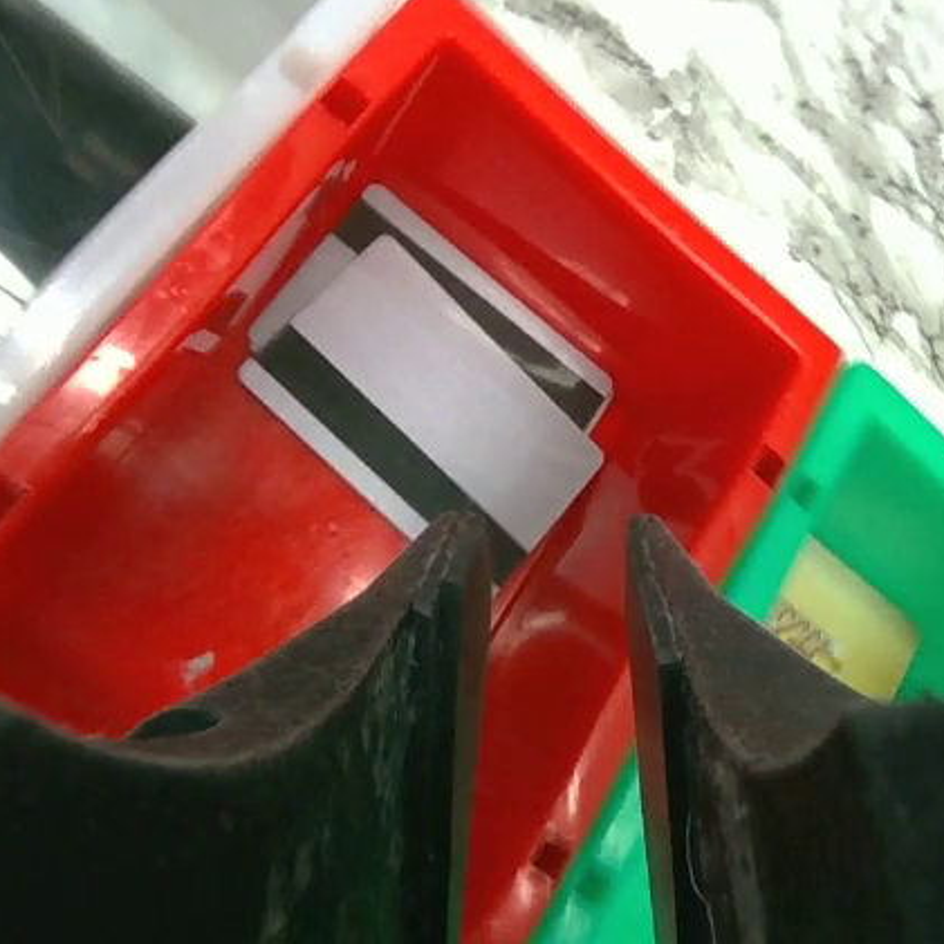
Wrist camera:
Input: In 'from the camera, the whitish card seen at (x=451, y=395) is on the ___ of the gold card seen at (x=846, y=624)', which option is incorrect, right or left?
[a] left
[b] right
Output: [b] right
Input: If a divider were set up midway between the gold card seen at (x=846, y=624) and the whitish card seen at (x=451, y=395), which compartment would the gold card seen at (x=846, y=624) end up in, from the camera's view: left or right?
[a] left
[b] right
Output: [b] right
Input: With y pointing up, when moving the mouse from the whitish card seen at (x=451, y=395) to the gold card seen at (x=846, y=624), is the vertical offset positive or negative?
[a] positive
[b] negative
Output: [b] negative
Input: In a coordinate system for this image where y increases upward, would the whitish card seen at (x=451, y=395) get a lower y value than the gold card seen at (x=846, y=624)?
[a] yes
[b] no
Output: [b] no
